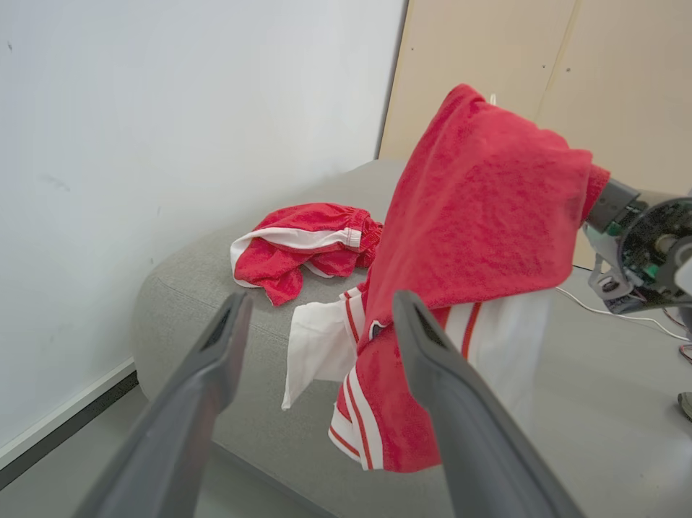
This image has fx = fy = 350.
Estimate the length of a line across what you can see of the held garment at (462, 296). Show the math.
Actual size ≈ 23.2 cm
Edges: (349, 457), (569, 148)
Size in pixels = √((569 - 349)² + (457 - 148)²) = 379 px
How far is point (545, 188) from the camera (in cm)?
16.5
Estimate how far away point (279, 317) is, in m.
0.44
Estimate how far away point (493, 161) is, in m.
0.17
